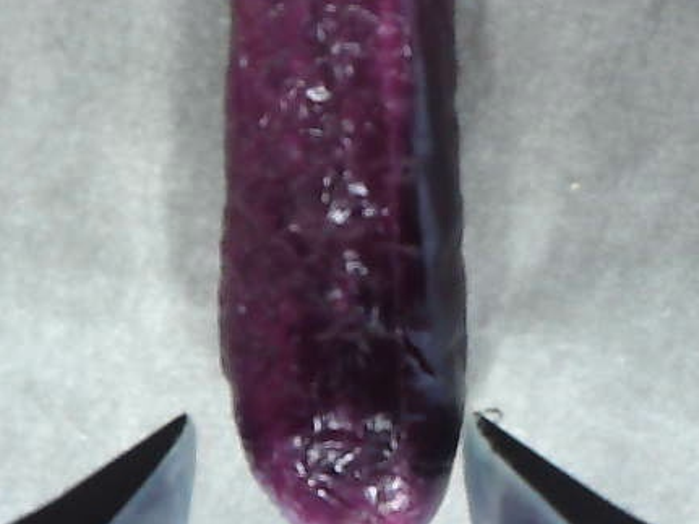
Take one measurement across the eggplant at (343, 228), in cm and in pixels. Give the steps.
Physical size ~ 3.9 cm
Endpoints: (222, 228), (459, 228)
Size in the image = 459 - 222 = 237 px
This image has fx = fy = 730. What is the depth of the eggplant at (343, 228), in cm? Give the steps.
Depth = focal length * physical size / size in the image = 730 * 3.9 / 237 = 12.0 cm
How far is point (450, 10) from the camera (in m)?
0.120
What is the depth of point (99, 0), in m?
0.139
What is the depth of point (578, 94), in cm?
14.0
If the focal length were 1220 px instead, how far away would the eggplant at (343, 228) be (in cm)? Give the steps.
Depth = focal length * physical size / size in the image = 1220 * 3.9 / 237 = 20.1 cm
